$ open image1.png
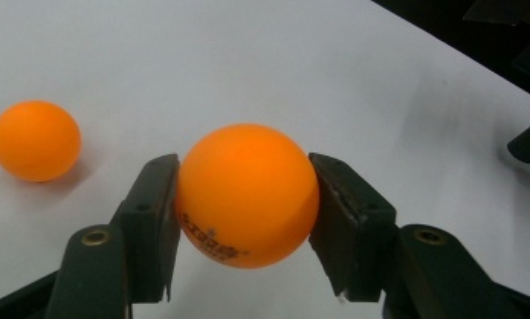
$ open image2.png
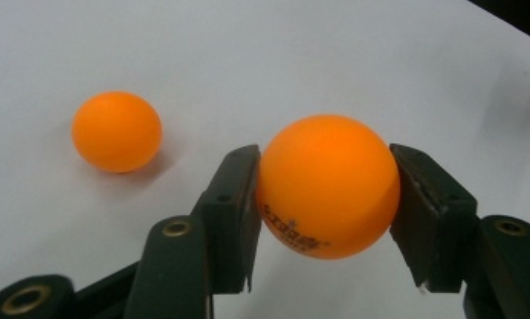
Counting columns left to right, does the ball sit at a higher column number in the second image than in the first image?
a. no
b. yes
b.
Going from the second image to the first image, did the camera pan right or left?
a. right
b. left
a.
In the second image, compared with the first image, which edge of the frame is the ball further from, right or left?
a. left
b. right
a.
